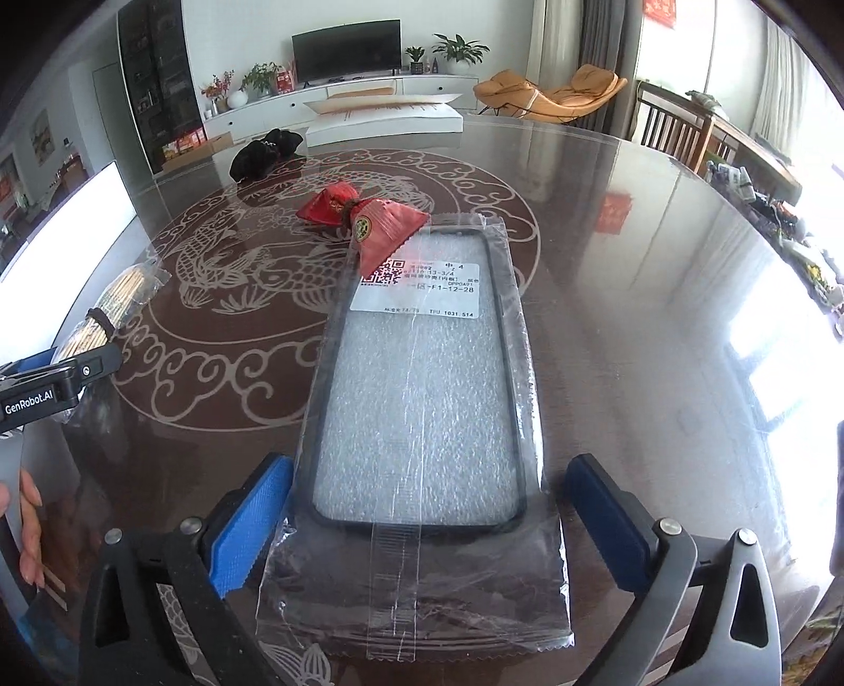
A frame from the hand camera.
- I'm curious how long the white label is. Use metres.
- End to end, the white label spans about 0.058 m.
- From where the camera stands, is the white label or the red snack packet at (326, 208) closer?
- In the depth comparison of the white label and the red snack packet at (326, 208), the closer one is the white label.
